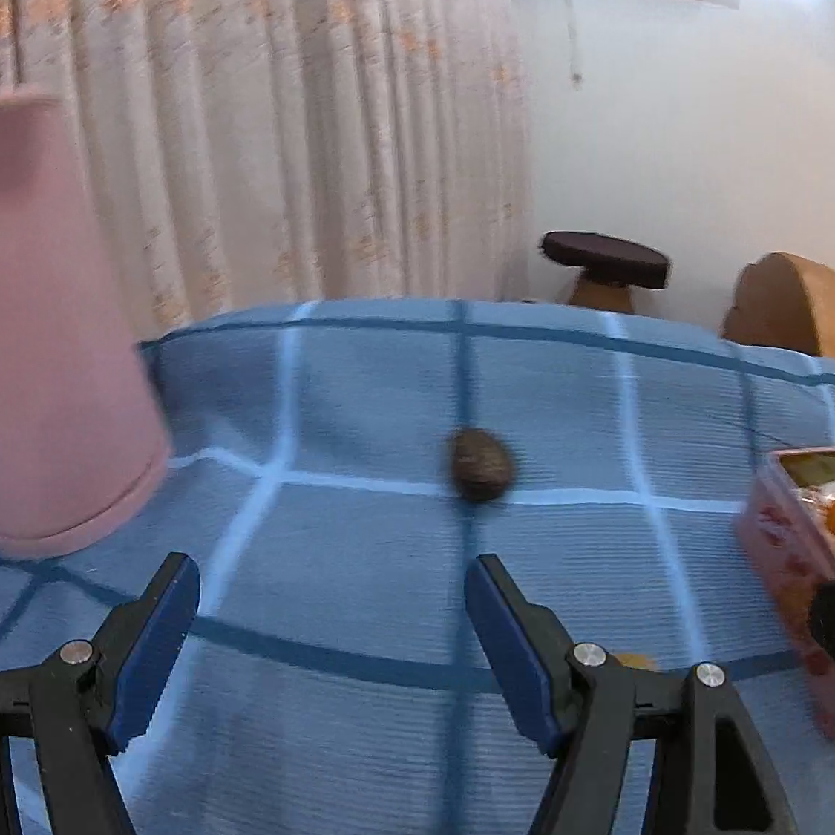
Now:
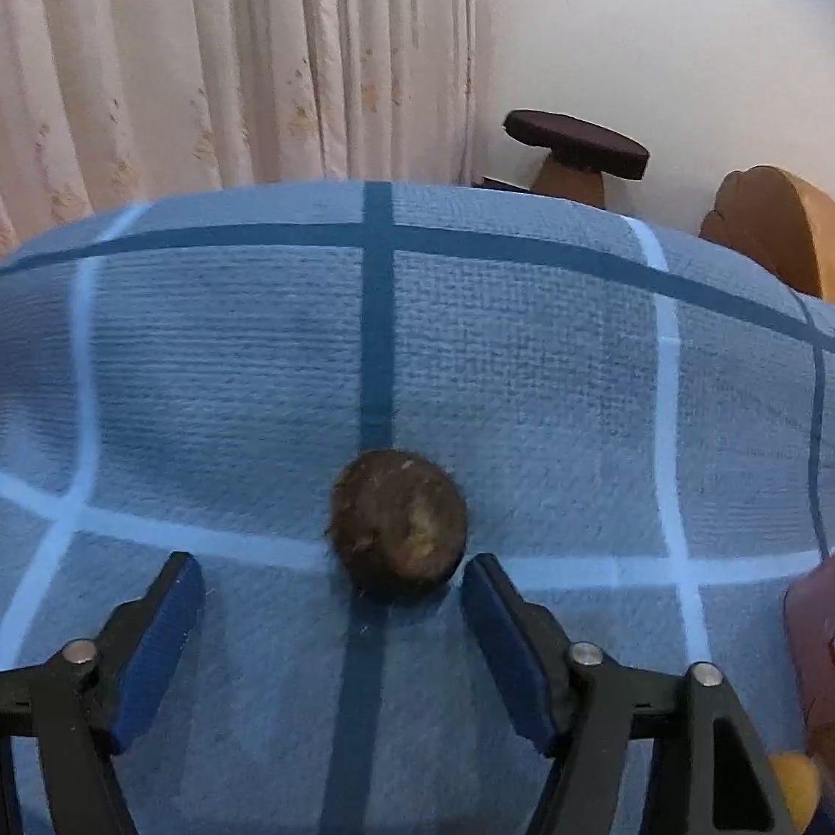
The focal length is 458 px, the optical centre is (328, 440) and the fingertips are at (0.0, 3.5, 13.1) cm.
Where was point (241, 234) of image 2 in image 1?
[378, 324]
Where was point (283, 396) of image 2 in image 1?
[410, 409]
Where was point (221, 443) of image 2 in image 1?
[375, 433]
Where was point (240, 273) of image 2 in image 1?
[379, 344]
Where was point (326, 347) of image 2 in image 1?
[433, 385]
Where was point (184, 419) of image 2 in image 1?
[352, 421]
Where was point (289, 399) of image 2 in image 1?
[414, 410]
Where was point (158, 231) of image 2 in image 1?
[330, 319]
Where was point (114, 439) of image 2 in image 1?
[307, 433]
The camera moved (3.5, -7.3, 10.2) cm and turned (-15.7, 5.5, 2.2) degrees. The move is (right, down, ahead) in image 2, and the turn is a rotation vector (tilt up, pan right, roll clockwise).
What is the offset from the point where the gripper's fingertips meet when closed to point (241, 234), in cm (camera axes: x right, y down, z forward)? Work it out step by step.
Same point in image 1: (378, 324)
Lens distortion: too large to triangulate
Estimated depth ≈ 14.2 cm
Right of the camera ≈ -2.9 cm
Down from the camera ≈ -7.0 cm
From the fingertips = (right, down, depth) - fingertips = (-2.9, -7.0, 14.2) - (0.0, 3.5, 13.1) = (-2.9, -10.5, 1.1) cm
Would closing now pinch that exact spot? no
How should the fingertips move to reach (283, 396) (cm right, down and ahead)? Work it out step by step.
Same point in image 1: (410, 409)
Lens distortion: small
Without the rotation = (410, 409) rotated by (15.7, -5.5, -2.2) degrees = (365, 276)
Disparity in y = 276 - 396 = -120 px
Pixels from centre = 276 - 440 = -164 px
Depth = (focal length · move down - pixels from centre · move ahead) / disparity = (458 · (-7.3) - (-164) · 10.2) / (-120) = (-3343.4 - (-1672.8)) / (-120) = -1670.6 / (-120) = 13.9 cm
Right of the camera = (x - centre x) · depth / focal length = (283 - 328) · 13.9 / 458 = -1.4 cm
Down from the camera = (y - centre y) · depth / focal length = (396 - 440) · 13.9 / 458 = -1.3 cm
From the fingertips = (right, down, depth) - fingertips = (-1.4, -1.3, 13.9) - (0.0, 3.5, 13.1) = (-1.4, -4.8, 0.8) cm
Would closing now pinch that exact spot? no
